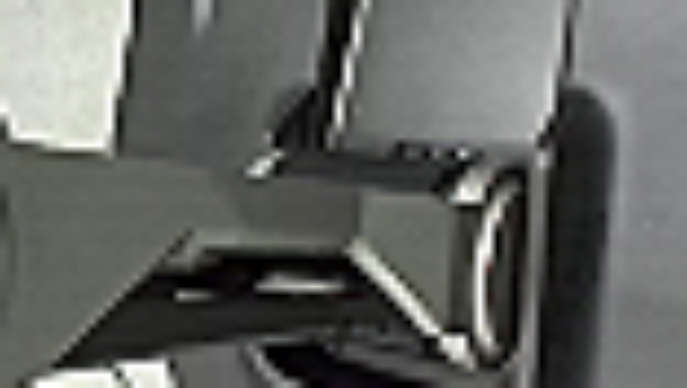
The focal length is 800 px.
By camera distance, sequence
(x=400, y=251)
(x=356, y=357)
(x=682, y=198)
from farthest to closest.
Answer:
(x=356, y=357)
(x=682, y=198)
(x=400, y=251)

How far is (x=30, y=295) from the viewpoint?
22.0 cm

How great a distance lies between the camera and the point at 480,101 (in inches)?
22.23

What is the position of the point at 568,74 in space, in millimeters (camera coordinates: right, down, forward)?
(139, -74, 496)

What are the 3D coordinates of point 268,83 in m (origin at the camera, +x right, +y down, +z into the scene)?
(-0.061, -0.090, 0.641)

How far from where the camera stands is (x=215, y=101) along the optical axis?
670 mm

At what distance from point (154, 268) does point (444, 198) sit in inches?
8.06

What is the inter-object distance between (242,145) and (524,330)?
290 millimetres

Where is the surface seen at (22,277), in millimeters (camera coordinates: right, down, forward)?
(-88, 23, 217)

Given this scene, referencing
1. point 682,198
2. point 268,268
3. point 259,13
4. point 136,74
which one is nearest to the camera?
point 268,268

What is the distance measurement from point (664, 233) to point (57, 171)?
0.348 m

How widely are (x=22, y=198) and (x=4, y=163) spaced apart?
0.037ft

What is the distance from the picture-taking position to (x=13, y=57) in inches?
50.33

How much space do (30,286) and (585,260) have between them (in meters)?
0.340

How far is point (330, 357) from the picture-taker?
601mm

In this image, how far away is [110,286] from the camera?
0.810ft

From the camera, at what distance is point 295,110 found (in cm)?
61.9

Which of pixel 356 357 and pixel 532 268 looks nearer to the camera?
pixel 532 268

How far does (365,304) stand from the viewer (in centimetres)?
38.2

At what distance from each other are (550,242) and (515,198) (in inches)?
1.51

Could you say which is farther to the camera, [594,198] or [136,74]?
[136,74]

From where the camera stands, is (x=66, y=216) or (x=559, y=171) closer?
(x=66, y=216)

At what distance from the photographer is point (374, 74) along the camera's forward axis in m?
0.623
